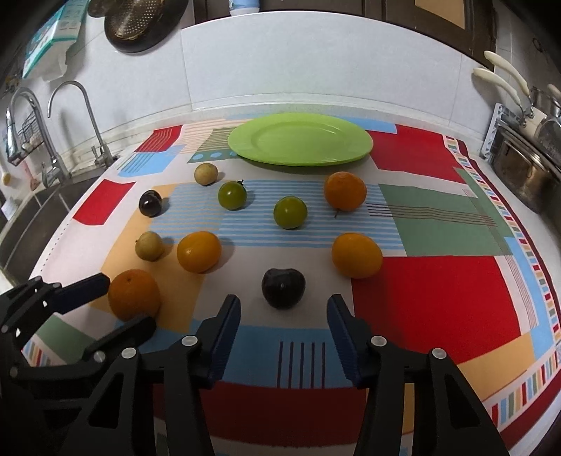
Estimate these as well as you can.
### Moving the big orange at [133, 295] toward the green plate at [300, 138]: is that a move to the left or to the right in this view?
Right.

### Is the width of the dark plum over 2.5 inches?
No.

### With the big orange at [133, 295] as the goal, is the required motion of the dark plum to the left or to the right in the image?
Left.

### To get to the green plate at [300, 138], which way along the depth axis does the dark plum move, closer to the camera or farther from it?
Farther.

